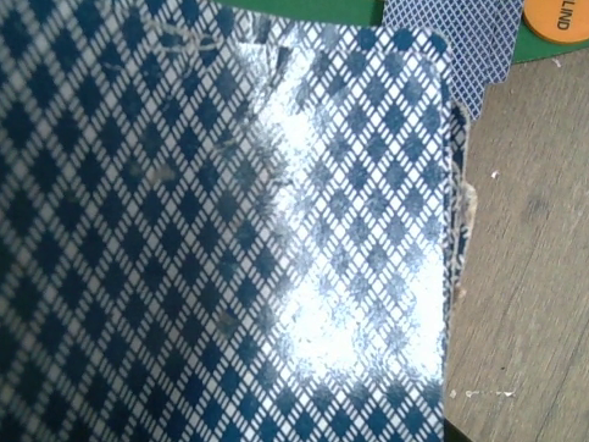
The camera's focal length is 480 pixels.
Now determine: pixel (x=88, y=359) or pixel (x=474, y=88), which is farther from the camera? Pixel (x=474, y=88)
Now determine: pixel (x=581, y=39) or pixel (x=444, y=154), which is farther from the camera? Pixel (x=581, y=39)
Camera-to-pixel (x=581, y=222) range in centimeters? Approx. 26.5 centimeters
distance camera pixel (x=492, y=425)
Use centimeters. Approx. 26.2 centimeters
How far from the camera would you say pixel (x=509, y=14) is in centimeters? Approx. 25.9 centimeters
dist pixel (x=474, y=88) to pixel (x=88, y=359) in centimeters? Approx. 25.9 centimeters
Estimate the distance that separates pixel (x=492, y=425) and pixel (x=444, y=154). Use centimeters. Approx. 25.6 centimeters
